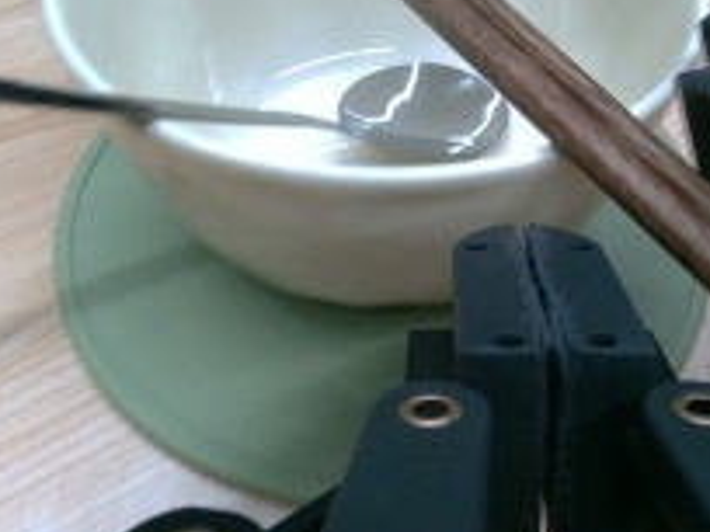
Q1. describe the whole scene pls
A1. A cream-white bowl sits on a round green mat on a light wood-grain surface. A shiny spoon with a dark handle end lies over the left side of the rim, and brown wooden chopsticks cross the right side. Black gripper fingers, closed together, take up the lower right.

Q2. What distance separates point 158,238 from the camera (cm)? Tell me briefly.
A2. Depth: 23.5 cm.

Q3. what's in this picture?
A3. A close-up of a pale bowl on a green round mat, with a spoon and brown wooden chopsticks resting across it and a black gripper in front.

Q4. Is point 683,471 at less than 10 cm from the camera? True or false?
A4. True.

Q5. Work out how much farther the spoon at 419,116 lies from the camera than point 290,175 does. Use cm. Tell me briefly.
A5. The gap is 11.0 cm.

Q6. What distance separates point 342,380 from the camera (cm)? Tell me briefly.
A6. 20.4 cm.

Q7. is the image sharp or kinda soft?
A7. It's a bit soft and low-res, but the main objects are still easy to make out.

